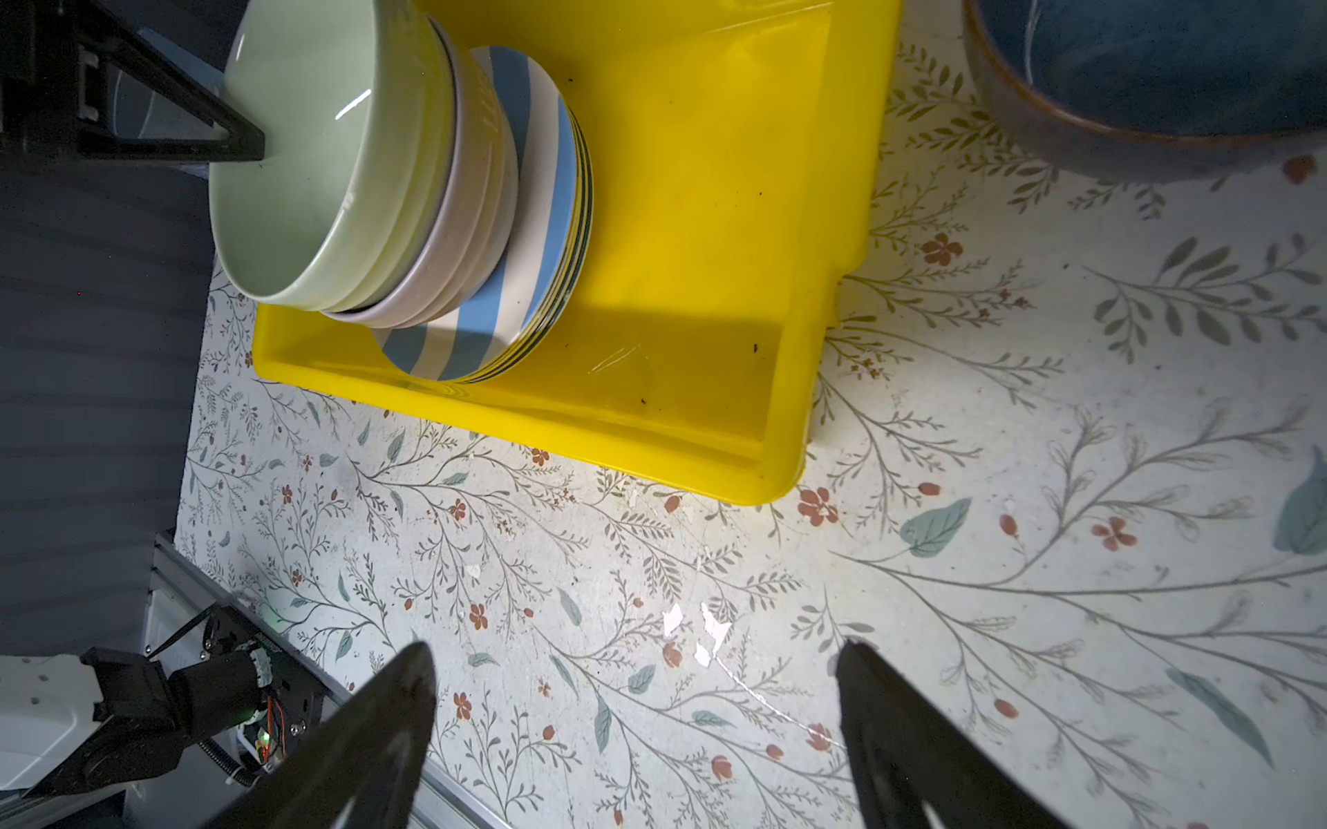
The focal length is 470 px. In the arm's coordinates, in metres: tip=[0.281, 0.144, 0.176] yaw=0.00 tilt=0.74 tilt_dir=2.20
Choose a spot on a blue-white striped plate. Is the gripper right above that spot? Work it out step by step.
Blue-white striped plate: at (472, 343)
Going straight down, the gripper lands at: (785, 541)
Error right in the image ≈ -0.176 m
Error up in the image ≈ 0.107 m
Image right, in the arm's axes = (cos(yaw), sin(yaw)) = (cos(0.00), sin(0.00)) = (1.000, 0.000)
Image up, in the arm's axes = (-sin(yaw), cos(yaw)) = (0.000, 1.000)
Move = error right * image right + error up * image up = -0.176 * (1.000, 0.000) + 0.107 * (0.000, 1.000) = (-0.176, 0.107) m
Target = tip + move = (0.281, 0.144) + (-0.176, 0.107) = (0.105, 0.251) m
Distance to move = sqrt((-0.176)^2 + 0.107^2) = 0.206 m
Lined up (within 0.02 m)? 0.206 >= 0.02, so no
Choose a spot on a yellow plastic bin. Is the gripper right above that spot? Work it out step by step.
Yellow plastic bin: at (726, 99)
Going straight down, the gripper lands at: (785, 541)
Error right in the image ≈ -0.022 m
Error up in the image ≈ 0.231 m
Image right, in the arm's axes = (cos(yaw), sin(yaw)) = (cos(0.00), sin(0.00)) = (1.000, 0.000)
Image up, in the arm's axes = (-sin(yaw), cos(yaw)) = (0.000, 1.000)
Move = error right * image right + error up * image up = -0.022 * (1.000, 0.000) + 0.231 * (0.000, 1.000) = (-0.022, 0.231) m
Target = tip + move = (0.281, 0.144) + (-0.022, 0.231) = (0.259, 0.375) m
Distance to move = sqrt((-0.022)^2 + 0.231^2) = 0.232 m
Lined up (within 0.02 m)? 0.232 >= 0.02, so no
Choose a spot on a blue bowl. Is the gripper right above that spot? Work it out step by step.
Blue bowl: at (1140, 90)
Going straight down, the gripper lands at: (785, 541)
Error right in the image ≈ 0.144 m
Error up in the image ≈ 0.173 m
Image right, in the arm's axes = (cos(yaw), sin(yaw)) = (cos(0.00), sin(0.00)) = (1.000, 0.000)
Image up, in the arm's axes = (-sin(yaw), cos(yaw)) = (0.000, 1.000)
Move = error right * image right + error up * image up = 0.144 * (1.000, 0.000) + 0.173 * (0.000, 1.000) = (0.144, 0.173) m
Target = tip + move = (0.281, 0.144) + (0.144, 0.173) = (0.425, 0.317) m
Distance to move = sqrt(0.144^2 + 0.173^2) = 0.225 m
Lined up (within 0.02 m)? 0.225 >= 0.02, so no
